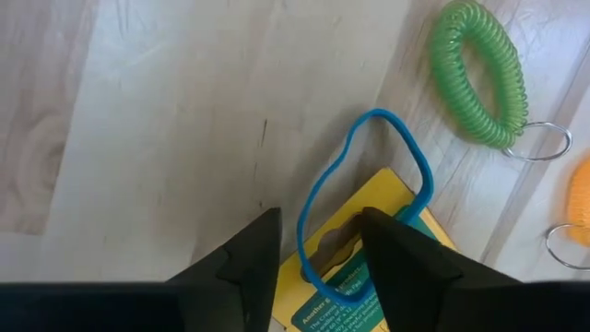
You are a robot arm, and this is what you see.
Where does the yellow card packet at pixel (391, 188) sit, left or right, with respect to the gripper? From what I can see, right.
